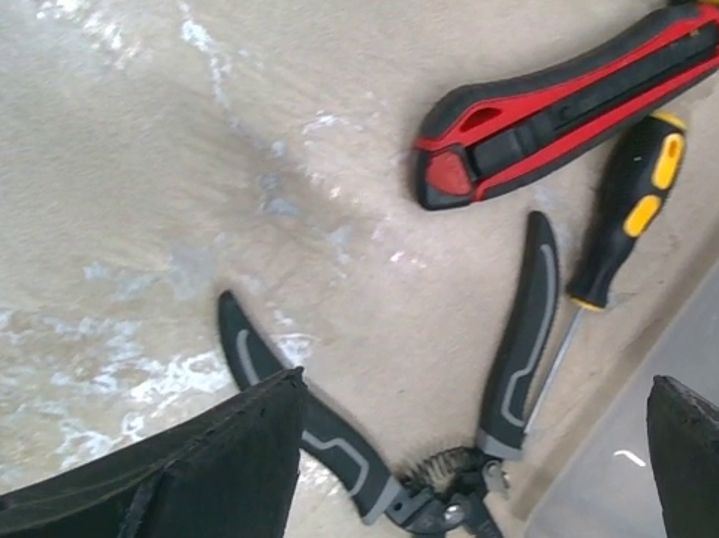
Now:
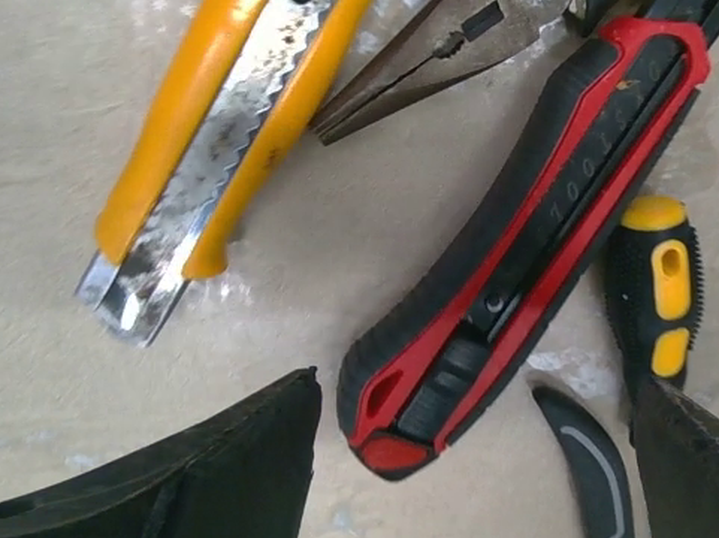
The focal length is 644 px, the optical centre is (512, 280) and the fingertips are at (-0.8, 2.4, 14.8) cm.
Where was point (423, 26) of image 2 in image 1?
out of view
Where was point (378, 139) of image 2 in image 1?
out of view
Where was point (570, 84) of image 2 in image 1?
[673, 13]
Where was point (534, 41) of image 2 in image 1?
out of view
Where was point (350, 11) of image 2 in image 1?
out of view
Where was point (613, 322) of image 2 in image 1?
[610, 184]
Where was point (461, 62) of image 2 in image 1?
out of view
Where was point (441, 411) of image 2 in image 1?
[500, 163]
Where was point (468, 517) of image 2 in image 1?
[425, 299]
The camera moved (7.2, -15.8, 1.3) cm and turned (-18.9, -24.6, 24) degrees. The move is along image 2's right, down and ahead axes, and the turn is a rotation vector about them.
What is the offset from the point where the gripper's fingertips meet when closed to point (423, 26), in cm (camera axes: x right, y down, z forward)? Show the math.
In image 1: out of view, so can't triangulate
Depth by eye: about 14.1 cm
Right of the camera = (x - centre x) * depth / focal length = (423 - 512) * 14.1 / 644 = -1.9 cm
Down from the camera = (y - centre y) * depth / focal length = (26 - 280) * 14.1 / 644 = -5.6 cm
Offset = (right, down, depth) - fingertips = (-1.9, -5.6, 14.1) - (-0.8, 2.4, 14.8) = (-1.1, -8.0, -0.7) cm
Is that point where the fingertips would close? no
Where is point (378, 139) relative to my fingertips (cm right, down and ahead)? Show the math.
In image 1: out of view, so can't triangulate
Depth by eye: about 16.0 cm
Right of the camera = (x - centre x) * depth / focal length = (378 - 512) * 16.0 / 644 = -3.3 cm
Down from the camera = (y - centre y) * depth / focal length = (139 - 280) * 16.0 / 644 = -3.5 cm
Offset = (right, down, depth) - fingertips = (-3.3, -3.5, 16.0) - (-0.8, 2.4, 14.8) = (-2.5, -5.9, 1.2) cm
Is that point where the fingertips would close? no
